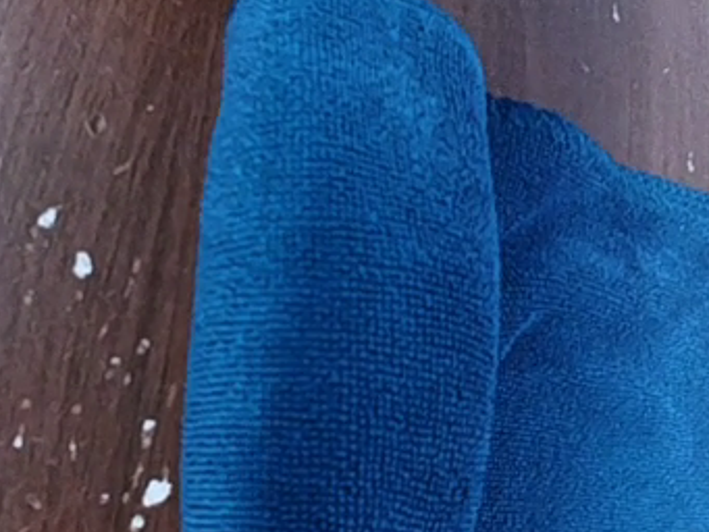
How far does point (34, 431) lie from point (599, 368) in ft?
0.38

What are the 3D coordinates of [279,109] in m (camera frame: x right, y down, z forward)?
(-0.010, -0.022, 0.096)

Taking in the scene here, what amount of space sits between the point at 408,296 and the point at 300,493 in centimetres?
3.0

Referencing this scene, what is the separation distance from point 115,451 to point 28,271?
33mm

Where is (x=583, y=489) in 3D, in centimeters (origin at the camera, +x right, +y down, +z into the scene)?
(5.0, 4.7, 14.3)

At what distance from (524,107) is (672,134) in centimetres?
6.5

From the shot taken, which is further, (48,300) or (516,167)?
(516,167)

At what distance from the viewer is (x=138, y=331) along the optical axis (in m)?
0.11

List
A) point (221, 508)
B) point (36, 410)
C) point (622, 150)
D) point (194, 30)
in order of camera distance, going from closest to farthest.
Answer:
point (221, 508), point (36, 410), point (194, 30), point (622, 150)

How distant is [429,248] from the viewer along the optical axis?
98mm

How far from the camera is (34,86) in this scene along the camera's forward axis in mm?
112

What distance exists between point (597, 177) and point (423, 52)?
0.07 m

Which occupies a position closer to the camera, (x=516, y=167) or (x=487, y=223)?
(x=487, y=223)

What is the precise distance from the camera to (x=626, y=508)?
5.83 inches

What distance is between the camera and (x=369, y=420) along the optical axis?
0.287 feet

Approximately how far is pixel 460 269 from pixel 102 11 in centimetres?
8.0

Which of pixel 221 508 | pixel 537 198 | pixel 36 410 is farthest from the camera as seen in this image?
pixel 537 198

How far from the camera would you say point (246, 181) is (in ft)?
0.31

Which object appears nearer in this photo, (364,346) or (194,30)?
(364,346)

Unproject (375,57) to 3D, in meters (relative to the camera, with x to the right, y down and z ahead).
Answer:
(0.003, -0.031, 0.102)

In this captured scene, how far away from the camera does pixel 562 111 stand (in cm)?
16.7

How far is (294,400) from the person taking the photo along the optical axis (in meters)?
0.09

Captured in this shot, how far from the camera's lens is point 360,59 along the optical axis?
100mm
